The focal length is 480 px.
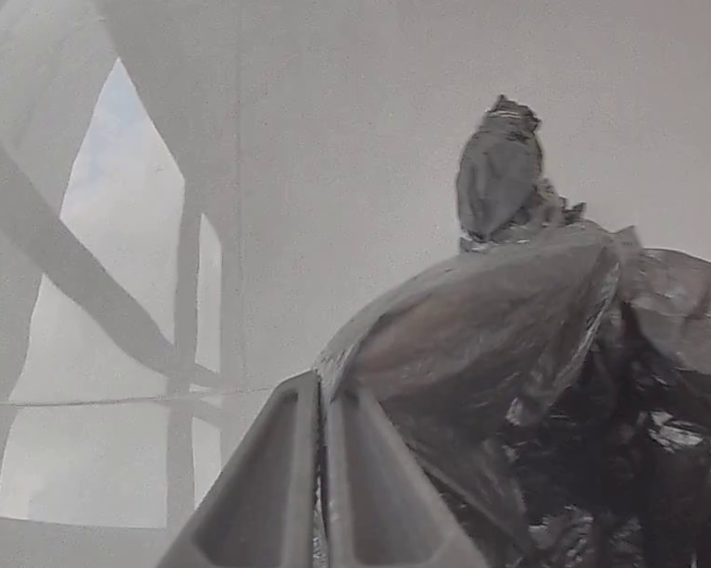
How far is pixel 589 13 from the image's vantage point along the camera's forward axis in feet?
2.05

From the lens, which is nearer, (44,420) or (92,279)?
(44,420)

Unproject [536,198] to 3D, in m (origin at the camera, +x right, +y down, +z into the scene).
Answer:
(0.133, -0.057, 0.342)

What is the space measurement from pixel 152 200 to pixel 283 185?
162mm

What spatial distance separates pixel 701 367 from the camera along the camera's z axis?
13.0cm

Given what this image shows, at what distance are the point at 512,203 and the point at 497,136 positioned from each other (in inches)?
2.06

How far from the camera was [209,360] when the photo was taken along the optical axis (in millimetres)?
437

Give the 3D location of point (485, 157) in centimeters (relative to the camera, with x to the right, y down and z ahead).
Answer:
(9.1, -8.3, 32.1)

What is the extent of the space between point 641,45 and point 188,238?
656 millimetres

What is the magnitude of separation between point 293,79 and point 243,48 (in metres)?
0.14

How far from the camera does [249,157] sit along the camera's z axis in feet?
1.82

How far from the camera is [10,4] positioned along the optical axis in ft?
3.12

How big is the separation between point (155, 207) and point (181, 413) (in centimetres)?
24.8

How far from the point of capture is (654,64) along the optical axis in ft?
1.81

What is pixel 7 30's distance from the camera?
86.5 centimetres

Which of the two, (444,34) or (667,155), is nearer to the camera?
(667,155)

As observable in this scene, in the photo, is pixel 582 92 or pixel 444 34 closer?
pixel 582 92

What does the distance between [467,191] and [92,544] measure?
41.6 centimetres

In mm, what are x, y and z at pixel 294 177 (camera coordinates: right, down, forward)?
(-68, -119, 533)

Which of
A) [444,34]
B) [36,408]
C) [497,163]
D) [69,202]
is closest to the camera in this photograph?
[497,163]

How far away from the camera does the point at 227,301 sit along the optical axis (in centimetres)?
46.5

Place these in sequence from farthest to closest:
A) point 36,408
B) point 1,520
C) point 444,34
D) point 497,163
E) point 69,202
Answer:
1. point 444,34
2. point 69,202
3. point 36,408
4. point 1,520
5. point 497,163

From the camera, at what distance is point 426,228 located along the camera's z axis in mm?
480
